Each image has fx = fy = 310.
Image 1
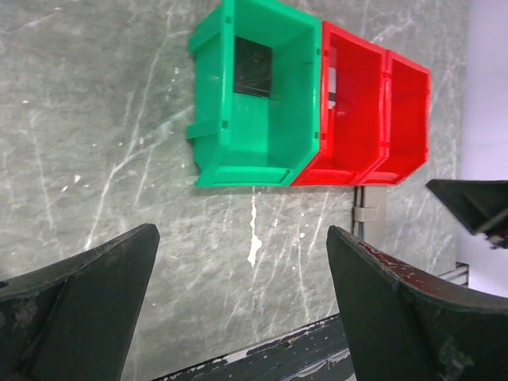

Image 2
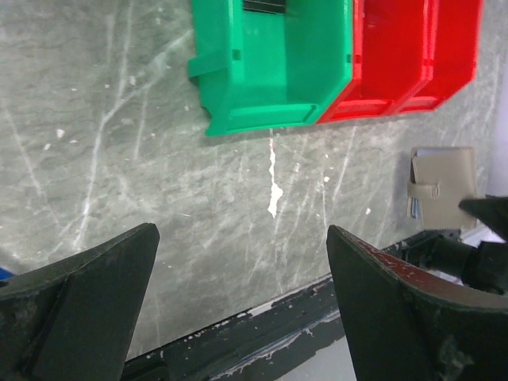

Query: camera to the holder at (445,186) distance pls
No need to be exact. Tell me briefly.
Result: The holder at (445,186) is at a depth of 41cm.
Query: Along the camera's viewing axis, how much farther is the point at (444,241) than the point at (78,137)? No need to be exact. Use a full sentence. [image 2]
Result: The extra depth of the point at (444,241) over the point at (78,137) is 33cm.
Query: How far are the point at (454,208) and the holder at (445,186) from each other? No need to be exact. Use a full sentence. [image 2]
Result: As the crow flies, the point at (454,208) to the holder at (445,186) is 3cm.
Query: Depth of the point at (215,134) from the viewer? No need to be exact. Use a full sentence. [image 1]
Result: Along the camera's viewing axis, the point at (215,134) is 28cm out.
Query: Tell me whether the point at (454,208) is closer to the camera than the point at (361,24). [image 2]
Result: No
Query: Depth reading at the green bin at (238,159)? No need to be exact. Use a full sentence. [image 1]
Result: The camera is separated from the green bin at (238,159) by 37cm.
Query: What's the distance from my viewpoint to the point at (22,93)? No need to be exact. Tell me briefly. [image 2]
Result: Measured from the camera, the point at (22,93) is 21cm away.
